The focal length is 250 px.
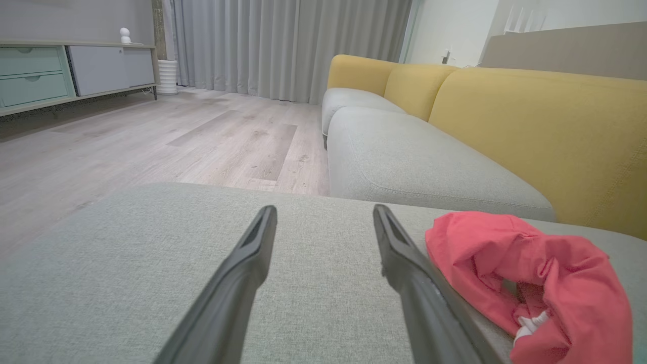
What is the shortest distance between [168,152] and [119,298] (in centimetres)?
142.0

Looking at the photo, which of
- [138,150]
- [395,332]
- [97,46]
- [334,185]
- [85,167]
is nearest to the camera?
[395,332]

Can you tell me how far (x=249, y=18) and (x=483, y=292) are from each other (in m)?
3.875

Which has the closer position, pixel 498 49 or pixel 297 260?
pixel 297 260

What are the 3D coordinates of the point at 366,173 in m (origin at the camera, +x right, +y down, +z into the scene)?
(0.113, -0.052, 0.652)

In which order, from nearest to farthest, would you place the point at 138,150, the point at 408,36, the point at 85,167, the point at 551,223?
the point at 551,223 < the point at 85,167 < the point at 138,150 < the point at 408,36

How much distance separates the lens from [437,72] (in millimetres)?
1614

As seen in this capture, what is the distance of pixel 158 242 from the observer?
274 millimetres

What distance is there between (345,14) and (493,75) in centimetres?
273.8

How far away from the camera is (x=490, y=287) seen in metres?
0.233

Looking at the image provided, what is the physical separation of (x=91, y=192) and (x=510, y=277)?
1335 mm

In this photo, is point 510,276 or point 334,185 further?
point 334,185

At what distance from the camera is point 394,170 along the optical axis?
64.4 centimetres

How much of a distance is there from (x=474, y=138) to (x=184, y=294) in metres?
1.244

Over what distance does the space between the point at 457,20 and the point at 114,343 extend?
2.648 metres

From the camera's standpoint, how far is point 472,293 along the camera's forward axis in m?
0.227

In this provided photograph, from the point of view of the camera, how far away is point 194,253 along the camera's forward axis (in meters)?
0.265

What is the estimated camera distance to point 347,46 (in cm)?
328.0

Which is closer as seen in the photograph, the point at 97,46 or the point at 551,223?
the point at 551,223

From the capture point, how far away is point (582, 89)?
0.671 metres

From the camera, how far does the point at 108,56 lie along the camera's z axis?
1.799 meters

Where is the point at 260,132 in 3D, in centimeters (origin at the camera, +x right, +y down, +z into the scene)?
(-50.8, -48.4, 198.1)

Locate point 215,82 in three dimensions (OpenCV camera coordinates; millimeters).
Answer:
(-1522, -1566, 3451)
